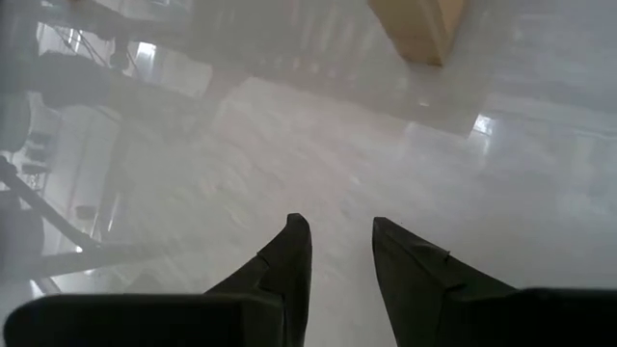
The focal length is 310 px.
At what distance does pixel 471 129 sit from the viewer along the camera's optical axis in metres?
0.129

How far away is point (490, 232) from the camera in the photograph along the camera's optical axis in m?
0.123

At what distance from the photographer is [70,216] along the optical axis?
0.969ft

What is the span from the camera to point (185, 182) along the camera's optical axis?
216 mm

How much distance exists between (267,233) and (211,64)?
0.401 feet

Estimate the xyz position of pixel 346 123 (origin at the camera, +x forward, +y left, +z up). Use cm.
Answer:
(15.8, -1.7, 2.6)

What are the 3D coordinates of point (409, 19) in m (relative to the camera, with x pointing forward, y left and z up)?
(0.109, -0.034, 0.055)

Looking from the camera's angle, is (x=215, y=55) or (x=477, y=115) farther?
(x=215, y=55)

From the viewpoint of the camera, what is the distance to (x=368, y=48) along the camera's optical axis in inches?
6.10

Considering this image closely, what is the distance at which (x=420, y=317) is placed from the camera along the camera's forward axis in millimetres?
67

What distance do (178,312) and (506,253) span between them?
12.5 centimetres

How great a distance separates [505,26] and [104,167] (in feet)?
0.999

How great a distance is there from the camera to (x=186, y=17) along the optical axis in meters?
0.229

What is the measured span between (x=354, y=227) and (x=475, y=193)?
5.6cm

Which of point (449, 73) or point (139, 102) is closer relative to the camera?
point (449, 73)

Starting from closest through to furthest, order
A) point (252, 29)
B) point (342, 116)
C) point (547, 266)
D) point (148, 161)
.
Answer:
point (547, 266), point (342, 116), point (252, 29), point (148, 161)

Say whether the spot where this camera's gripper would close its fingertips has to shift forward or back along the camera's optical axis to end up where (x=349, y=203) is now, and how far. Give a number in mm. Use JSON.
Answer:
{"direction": "forward", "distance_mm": 45}

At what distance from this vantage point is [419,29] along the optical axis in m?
0.113

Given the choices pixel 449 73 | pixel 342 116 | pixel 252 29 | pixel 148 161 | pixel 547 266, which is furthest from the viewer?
pixel 148 161

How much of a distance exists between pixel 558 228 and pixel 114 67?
0.333m

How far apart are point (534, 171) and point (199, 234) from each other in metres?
0.187

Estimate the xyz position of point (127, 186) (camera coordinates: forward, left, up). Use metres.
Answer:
(0.252, 0.151, -0.009)

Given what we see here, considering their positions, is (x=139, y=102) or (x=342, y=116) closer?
(x=342, y=116)

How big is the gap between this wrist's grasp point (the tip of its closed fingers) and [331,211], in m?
0.050

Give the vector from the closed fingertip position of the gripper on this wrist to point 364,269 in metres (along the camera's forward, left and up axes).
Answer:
(0.039, -0.014, -0.026)

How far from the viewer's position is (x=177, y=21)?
23.4 cm

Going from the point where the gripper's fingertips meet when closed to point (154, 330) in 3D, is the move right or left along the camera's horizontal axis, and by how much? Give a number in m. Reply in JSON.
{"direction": "left", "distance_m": 0.029}
